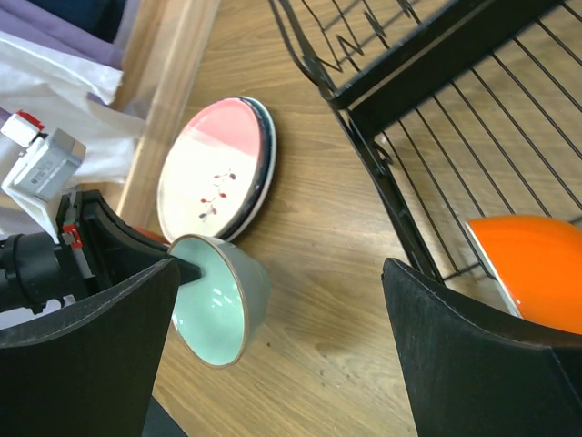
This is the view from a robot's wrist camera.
Prompt: If the gripper must avoid moving toward the mug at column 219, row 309, should it shift right or left in the camera image?
Response: right

Prompt: Where should a text box go to avoid covering the orange bowl at column 532, row 252, right or left?
Response: left

Prompt: With sorted(objs, key=lambda o: o.x), would the orange bowl at column 532, row 252 appear after or before a detection at the image's centre column?
Response: after

Prompt: If this image were spun half a turn, would the gripper appear left of the mug?
Response: yes

